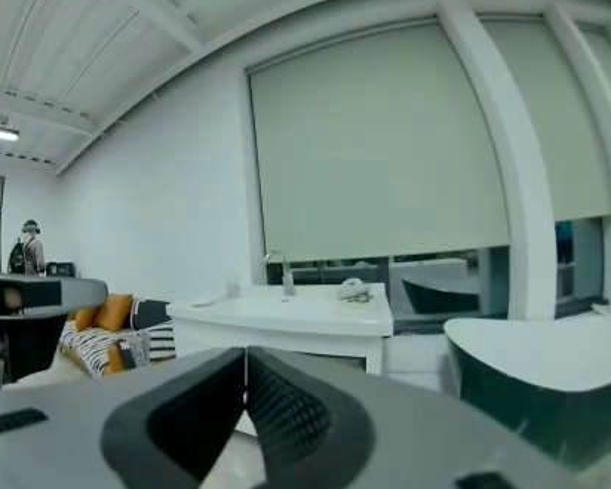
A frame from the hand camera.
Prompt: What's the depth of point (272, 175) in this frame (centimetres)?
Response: Roughly 152.9 centimetres from the viewpoint.

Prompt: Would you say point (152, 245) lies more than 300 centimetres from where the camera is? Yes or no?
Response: No.

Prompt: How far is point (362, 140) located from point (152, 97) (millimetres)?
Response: Somewhere around 2093 millimetres.

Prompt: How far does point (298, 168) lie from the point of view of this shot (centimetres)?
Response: Point (298, 168) sits about 147.5 centimetres away.

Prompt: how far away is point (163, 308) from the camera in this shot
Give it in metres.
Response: Roughly 1.588 metres.

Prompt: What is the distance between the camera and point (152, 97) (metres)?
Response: I'd say 1.658 metres.

